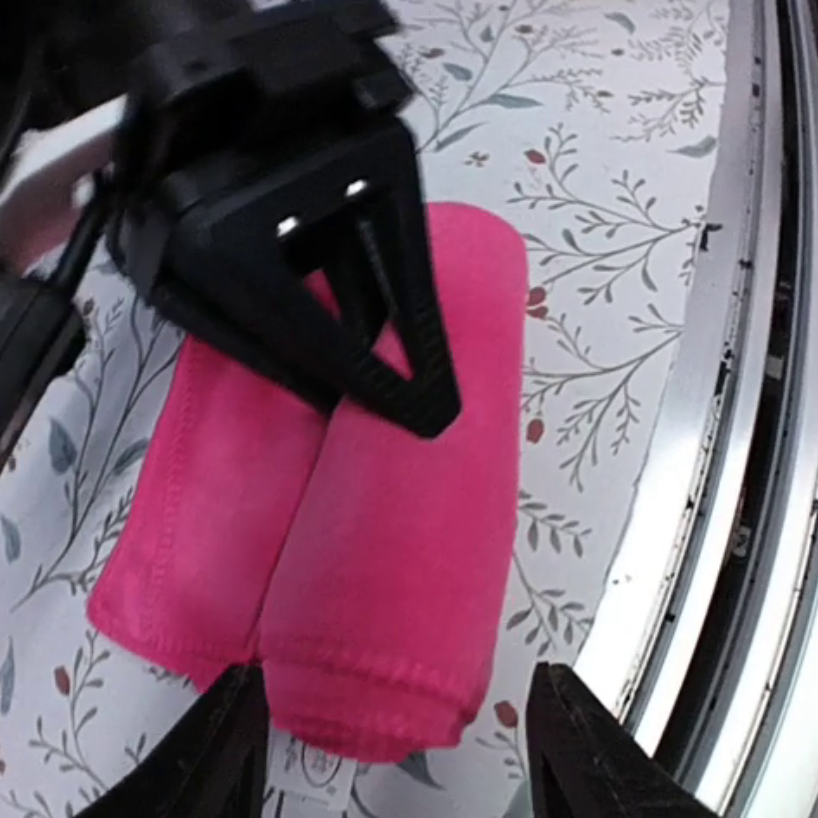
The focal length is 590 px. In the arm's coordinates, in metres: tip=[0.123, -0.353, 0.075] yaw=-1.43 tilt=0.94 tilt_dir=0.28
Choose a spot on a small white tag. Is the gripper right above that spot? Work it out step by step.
Small white tag: at (310, 773)
Spot straight below the gripper: (417, 690)
Error right in the image: about -0.040 m
Error up in the image: about -0.028 m
Image right, in the arm's axes = (cos(yaw), sin(yaw)) = (cos(-1.43), sin(-1.43)) = (0.140, -0.990)
Image up, in the arm's axes = (-sin(yaw), cos(yaw)) = (0.990, 0.140)
Move = error right * image right + error up * image up = -0.040 * (0.140, -0.990) + (-0.028) * (0.990, 0.140) = (-0.033, 0.036) m
Goal = tip + move = (0.123, -0.353) + (-0.033, 0.036) = (0.090, -0.317) m
Distance to move = sqrt((-0.033)^2 + 0.036^2) = 0.049 m
Lined up (within 0.02 m)? 0.049 >= 0.02, so no
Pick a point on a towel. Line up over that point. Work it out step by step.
Towel: at (388, 583)
Spot straight below the gripper: (417, 690)
Error right in the image: about -0.006 m
Error up in the image: about 0.024 m
Image right, in the arm's axes = (cos(yaw), sin(yaw)) = (cos(-1.43), sin(-1.43)) = (0.140, -0.990)
Image up, in the arm's axes = (-sin(yaw), cos(yaw)) = (0.990, 0.140)
Move = error right * image right + error up * image up = -0.006 * (0.140, -0.990) + 0.024 * (0.990, 0.140) = (0.023, 0.009) m
Goal = tip + move = (0.123, -0.353) + (0.023, 0.009) = (0.146, -0.344) m
Distance to move = sqrt(0.023^2 + 0.009^2) = 0.025 m
Lined up before the move (within 0.02 m)? 0.025 >= 0.02, so no
